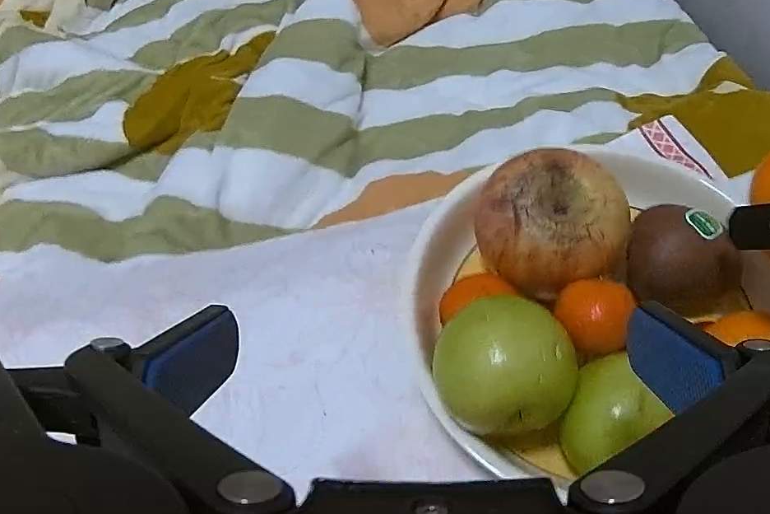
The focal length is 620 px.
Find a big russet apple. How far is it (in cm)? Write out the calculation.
Position in the image: (550, 223)
Edge pixels: (479, 249), (625, 195)
Apparent size = √((625 - 479)² + (249 - 195)²) = 156 px
Actual size ≈ 7.2 cm
Depth = focal length · actual size / apparent size = 620 · 7.2 / 156 = 28.6 cm
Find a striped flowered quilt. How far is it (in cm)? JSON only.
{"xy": [266, 58], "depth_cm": 69.0}
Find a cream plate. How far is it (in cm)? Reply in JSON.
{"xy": [432, 258], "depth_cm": 28.8}
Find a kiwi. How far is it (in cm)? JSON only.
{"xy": [673, 270], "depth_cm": 27.7}
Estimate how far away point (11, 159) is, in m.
0.593
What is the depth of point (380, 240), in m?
0.347
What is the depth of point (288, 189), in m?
0.573
